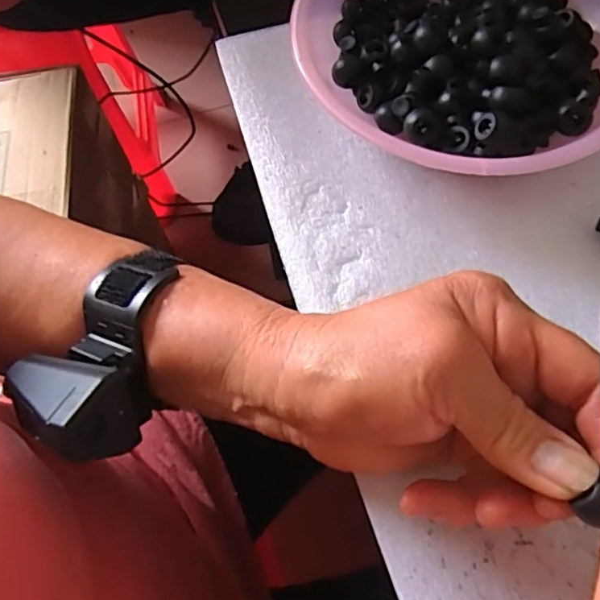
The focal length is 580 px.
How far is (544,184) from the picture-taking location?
0.977 ft

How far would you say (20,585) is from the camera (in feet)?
0.697

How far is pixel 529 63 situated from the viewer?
0.910 ft

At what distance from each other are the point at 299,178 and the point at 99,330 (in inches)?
5.02

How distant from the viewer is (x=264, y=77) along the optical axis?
13.25 inches

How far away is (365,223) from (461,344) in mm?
120

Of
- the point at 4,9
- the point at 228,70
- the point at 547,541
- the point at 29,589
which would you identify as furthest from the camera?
the point at 4,9

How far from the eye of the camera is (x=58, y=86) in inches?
26.78

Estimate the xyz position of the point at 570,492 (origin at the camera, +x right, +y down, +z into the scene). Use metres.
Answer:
(0.084, 0.058, 0.185)

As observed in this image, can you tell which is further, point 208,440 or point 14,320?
point 208,440

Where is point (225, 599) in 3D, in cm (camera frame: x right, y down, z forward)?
(-4.5, 18.0, 37.6)

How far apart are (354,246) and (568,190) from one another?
11.7 centimetres

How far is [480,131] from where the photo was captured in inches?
10.64

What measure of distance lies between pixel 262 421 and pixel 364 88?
0.608ft

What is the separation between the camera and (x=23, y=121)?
0.668 meters

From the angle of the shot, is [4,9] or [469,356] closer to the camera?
[469,356]

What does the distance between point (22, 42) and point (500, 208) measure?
76.2cm

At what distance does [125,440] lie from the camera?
23.7 centimetres

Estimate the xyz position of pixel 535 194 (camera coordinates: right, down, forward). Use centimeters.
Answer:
(12.4, -5.6, 29.7)

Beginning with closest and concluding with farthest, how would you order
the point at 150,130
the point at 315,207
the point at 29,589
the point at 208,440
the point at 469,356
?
the point at 469,356 → the point at 29,589 → the point at 315,207 → the point at 208,440 → the point at 150,130

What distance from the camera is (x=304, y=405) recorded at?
8.25 inches

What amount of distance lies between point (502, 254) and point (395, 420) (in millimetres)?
132

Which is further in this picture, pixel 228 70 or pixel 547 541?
pixel 228 70
